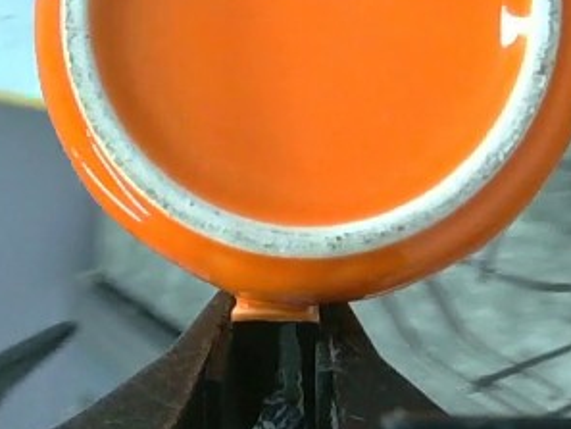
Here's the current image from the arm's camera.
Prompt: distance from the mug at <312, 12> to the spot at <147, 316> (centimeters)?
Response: Approximately 58 cm.

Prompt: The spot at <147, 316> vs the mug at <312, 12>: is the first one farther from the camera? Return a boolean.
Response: true

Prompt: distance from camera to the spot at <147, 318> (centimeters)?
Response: Approximately 66 cm.

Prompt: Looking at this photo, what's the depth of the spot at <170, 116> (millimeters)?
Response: 108 mm, roughly.

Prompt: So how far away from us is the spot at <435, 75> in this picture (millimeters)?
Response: About 108 mm from the camera.

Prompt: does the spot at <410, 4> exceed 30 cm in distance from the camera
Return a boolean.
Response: false

